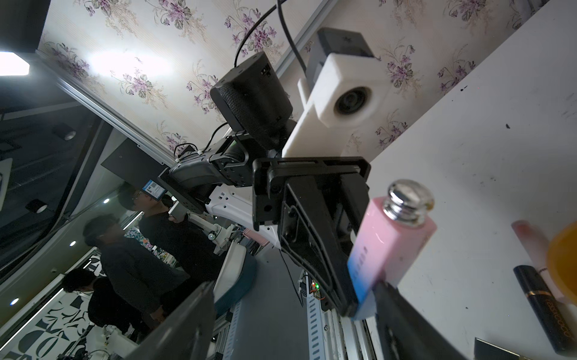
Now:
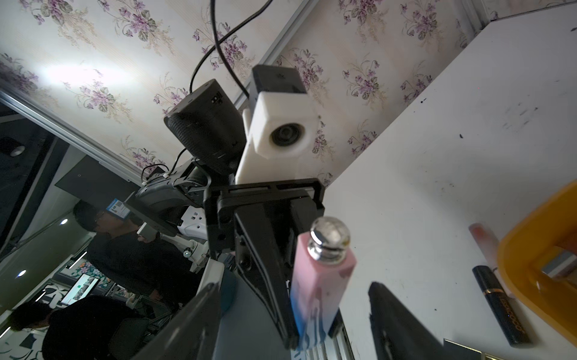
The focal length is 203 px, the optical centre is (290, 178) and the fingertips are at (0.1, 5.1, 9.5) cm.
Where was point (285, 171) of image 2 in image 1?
[334, 146]
